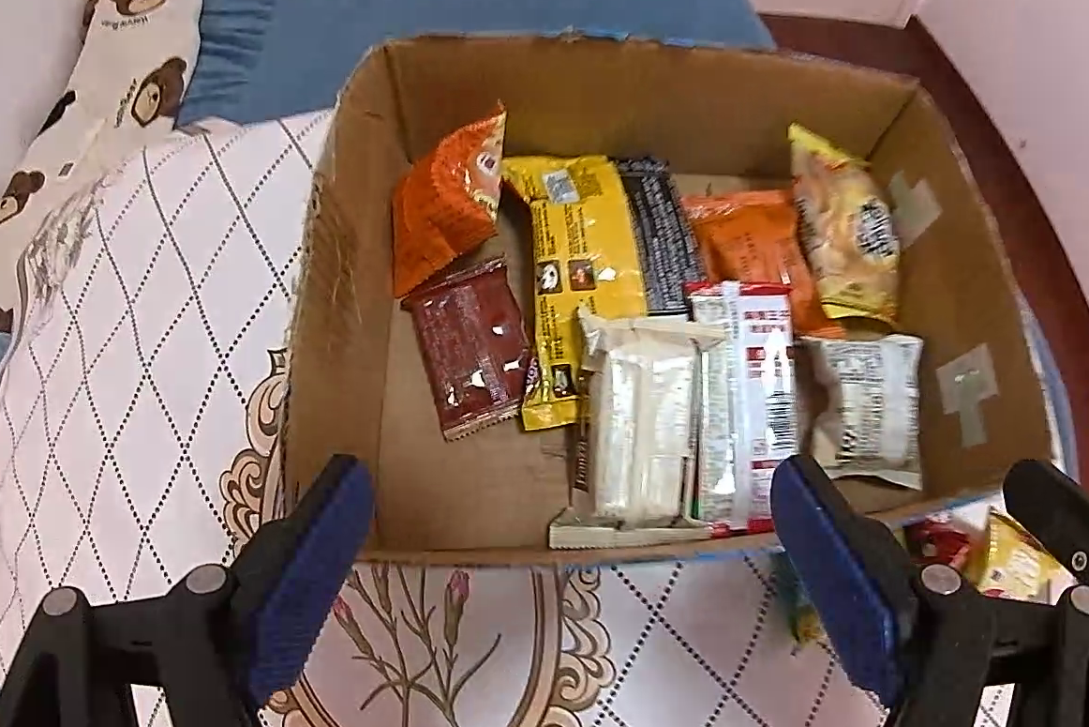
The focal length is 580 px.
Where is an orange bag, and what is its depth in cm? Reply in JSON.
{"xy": [448, 194], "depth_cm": 28.5}
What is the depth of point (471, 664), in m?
0.250
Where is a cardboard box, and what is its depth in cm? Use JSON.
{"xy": [479, 499], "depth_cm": 27.0}
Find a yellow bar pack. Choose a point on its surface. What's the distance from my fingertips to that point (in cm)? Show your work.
Where the fingertips would meet: at (577, 455), depth ≈ 13.1 cm
Yellow bar pack: at (577, 203), depth ≈ 31.4 cm
Ahead = object depth - fingertip depth = 31.4 - 13.1 = 18.3 cm
Right of the fingertips ≈ 0.0 cm
Down from the fingertips ≈ -9.0 cm
Total distance = sqrt(ahead^2 + right^2 + down^2) = sqrt(18.3^2 + 0.0^2 + (-9.0)^2) = 20.4 cm
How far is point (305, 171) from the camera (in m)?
0.351
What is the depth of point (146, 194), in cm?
34.0
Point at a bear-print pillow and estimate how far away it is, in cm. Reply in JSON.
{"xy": [120, 101], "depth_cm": 83.9}
